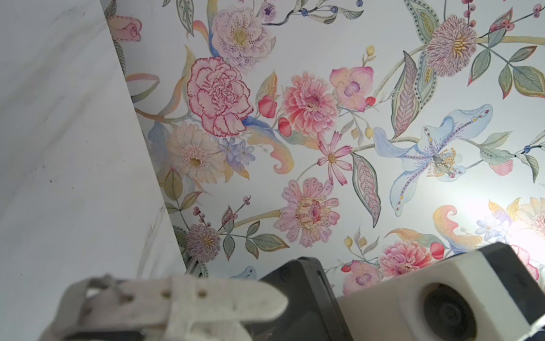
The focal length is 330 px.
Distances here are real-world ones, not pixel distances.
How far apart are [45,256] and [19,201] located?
6.2cm

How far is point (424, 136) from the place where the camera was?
678 millimetres

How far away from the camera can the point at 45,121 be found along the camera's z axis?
39.3cm

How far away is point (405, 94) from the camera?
2.177ft

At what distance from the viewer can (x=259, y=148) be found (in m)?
0.699

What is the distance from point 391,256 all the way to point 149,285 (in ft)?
2.409

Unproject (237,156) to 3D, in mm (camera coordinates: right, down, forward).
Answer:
(-76, -28, 705)

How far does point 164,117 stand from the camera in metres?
0.695

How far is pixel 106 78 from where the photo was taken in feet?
1.792

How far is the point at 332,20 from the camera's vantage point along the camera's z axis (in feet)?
2.115

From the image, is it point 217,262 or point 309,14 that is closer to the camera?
point 309,14

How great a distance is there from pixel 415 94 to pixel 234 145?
14.96 inches

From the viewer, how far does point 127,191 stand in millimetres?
534

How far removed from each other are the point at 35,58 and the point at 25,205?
176 millimetres

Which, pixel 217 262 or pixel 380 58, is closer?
pixel 380 58

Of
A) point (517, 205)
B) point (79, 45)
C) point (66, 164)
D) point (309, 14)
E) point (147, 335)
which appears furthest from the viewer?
point (517, 205)

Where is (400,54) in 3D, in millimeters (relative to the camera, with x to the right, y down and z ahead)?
(248, -209, 650)
